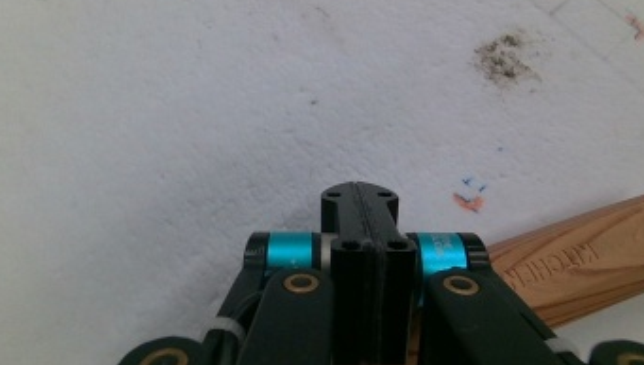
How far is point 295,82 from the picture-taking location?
130mm

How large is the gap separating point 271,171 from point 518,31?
0.10 metres

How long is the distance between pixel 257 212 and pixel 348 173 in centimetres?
2.9

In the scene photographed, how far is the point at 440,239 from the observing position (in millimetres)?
81

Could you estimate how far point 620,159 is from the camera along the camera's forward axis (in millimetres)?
131

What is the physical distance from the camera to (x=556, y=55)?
14.3cm

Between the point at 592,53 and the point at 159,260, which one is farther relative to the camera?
the point at 592,53

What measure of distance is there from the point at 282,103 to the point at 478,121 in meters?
0.06

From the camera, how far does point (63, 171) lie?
114 mm

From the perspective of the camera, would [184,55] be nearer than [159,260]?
No

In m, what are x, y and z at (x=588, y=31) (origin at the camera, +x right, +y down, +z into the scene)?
(0.095, -0.054, 0.148)

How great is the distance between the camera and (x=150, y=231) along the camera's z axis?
0.11m

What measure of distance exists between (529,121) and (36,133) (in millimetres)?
150

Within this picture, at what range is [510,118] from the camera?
132 millimetres

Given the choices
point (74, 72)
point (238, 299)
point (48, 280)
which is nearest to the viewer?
point (238, 299)

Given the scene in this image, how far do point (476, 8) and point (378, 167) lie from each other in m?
0.07

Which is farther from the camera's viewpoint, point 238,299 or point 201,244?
point 201,244

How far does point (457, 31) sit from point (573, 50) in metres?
0.04

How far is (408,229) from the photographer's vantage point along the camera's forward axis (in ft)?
0.38

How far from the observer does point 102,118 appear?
0.12 meters

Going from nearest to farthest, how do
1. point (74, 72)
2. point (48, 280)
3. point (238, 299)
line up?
1. point (238, 299)
2. point (48, 280)
3. point (74, 72)

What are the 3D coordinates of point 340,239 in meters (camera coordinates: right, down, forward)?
(0.003, 0.011, 0.076)

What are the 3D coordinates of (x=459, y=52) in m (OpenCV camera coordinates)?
(0.046, -0.044, 0.140)
